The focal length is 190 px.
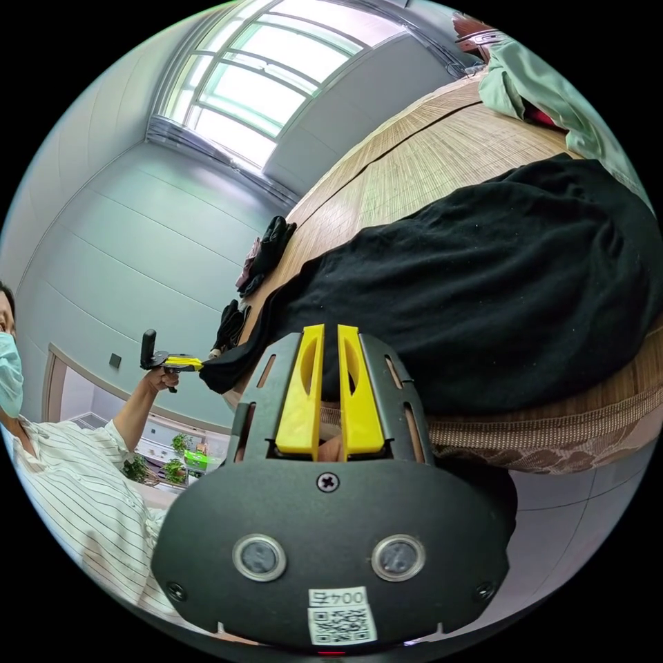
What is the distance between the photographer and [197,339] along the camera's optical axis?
5.564ft

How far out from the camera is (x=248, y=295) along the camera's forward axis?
123.6 cm

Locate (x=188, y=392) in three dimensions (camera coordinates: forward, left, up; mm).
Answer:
(1648, 1542, -613)

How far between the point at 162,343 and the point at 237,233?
156.8 cm

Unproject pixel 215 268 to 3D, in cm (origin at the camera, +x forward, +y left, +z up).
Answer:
(187.3, 135.1, 75.4)

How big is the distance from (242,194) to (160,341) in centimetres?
218.4

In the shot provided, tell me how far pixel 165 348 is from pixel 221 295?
0.832 metres

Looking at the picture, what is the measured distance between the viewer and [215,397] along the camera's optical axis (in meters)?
1.823

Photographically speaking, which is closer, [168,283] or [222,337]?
[222,337]

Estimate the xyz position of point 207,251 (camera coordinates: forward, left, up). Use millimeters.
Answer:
(1816, 1454, 953)

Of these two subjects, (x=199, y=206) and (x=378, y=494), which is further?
(x=199, y=206)

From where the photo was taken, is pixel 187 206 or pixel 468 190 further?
pixel 187 206

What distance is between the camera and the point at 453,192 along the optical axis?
0.574 feet

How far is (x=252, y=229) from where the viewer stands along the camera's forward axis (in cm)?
219.6

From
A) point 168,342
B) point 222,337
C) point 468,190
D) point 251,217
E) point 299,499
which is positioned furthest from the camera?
point 251,217

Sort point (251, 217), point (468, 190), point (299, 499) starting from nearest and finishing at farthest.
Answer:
point (299, 499) → point (468, 190) → point (251, 217)

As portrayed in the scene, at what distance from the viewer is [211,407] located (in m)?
1.790

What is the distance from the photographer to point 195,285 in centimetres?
171.4

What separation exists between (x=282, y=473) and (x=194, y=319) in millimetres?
2193

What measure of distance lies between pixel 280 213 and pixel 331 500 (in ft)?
10.281

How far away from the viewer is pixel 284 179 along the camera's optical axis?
2.098 metres

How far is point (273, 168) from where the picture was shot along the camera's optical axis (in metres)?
1.971

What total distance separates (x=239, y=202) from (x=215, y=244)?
79.0 centimetres
